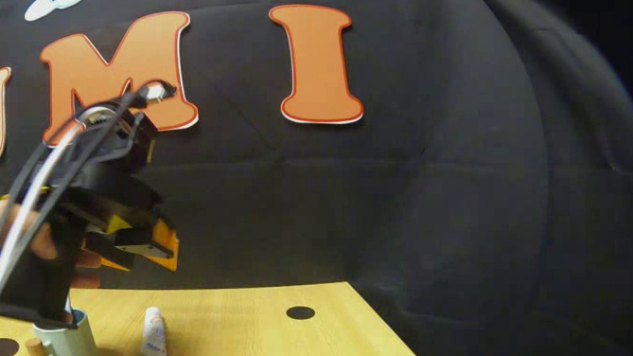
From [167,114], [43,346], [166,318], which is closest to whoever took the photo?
[43,346]

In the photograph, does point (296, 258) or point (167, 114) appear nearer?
point (167, 114)

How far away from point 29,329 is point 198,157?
51.6 centimetres

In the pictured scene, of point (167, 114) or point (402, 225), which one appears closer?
point (167, 114)

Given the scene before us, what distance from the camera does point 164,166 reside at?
1.768 ft

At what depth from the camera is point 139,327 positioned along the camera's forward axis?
39.8cm

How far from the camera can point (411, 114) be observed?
604 mm

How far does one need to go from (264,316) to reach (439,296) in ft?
1.30

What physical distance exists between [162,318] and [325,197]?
0.41 metres

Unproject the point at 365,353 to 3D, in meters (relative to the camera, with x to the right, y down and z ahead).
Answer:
(0.094, 0.273, 0.369)

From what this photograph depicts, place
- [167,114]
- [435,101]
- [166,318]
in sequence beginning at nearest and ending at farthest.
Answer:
[166,318] → [167,114] → [435,101]

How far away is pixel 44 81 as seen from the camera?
457 millimetres

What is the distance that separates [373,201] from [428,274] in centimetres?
21.9

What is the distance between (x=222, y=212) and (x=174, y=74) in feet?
1.09

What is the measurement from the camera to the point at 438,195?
0.62 meters

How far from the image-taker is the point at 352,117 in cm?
58.5

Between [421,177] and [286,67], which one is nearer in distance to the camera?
[286,67]

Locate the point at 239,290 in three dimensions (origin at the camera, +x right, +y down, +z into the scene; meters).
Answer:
(-0.161, 0.280, 0.607)

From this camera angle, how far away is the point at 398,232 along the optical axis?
63.9cm

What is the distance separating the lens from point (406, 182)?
0.63 meters

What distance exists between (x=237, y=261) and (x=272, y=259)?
0.254ft

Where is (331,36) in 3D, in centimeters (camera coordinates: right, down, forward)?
(5.8, -32.5, 55.7)

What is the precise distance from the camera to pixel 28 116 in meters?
0.46
